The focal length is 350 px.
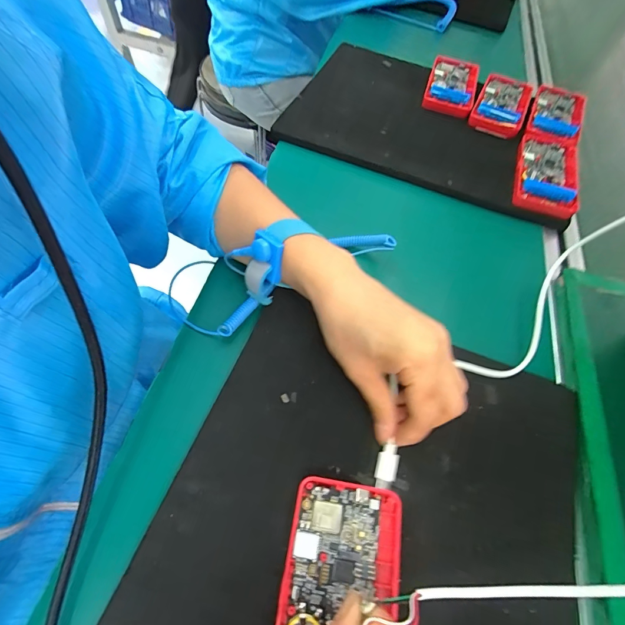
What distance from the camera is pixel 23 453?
6.85 inches

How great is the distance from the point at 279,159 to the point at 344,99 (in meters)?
0.11

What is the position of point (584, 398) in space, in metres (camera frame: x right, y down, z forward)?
(0.210, 0.067, 0.268)

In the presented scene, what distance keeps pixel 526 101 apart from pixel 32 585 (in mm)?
725

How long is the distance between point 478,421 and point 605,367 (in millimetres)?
165

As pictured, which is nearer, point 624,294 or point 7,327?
point 7,327

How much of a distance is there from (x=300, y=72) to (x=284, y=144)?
483 millimetres

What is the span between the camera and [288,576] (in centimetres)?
19.1

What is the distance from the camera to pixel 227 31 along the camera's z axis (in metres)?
0.73

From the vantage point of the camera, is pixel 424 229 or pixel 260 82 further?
pixel 260 82

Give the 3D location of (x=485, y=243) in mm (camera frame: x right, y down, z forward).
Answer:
(195, -77, 397)

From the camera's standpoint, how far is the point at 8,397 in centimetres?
16.6

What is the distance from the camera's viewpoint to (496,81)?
49.1 cm

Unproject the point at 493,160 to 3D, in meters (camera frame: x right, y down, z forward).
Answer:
(0.213, -0.177, 0.414)

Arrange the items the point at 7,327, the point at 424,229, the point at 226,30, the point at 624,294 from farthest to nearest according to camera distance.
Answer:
the point at 226,30, the point at 424,229, the point at 624,294, the point at 7,327

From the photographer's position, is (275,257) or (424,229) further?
(424,229)

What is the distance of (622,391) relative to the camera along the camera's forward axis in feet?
1.04

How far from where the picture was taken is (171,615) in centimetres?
18.5

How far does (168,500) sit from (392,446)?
0.14 m

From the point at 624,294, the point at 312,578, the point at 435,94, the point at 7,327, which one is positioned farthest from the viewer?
the point at 435,94

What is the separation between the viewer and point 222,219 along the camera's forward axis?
0.29 metres

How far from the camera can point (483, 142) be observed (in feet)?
1.43

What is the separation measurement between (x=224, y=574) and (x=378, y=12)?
787 millimetres
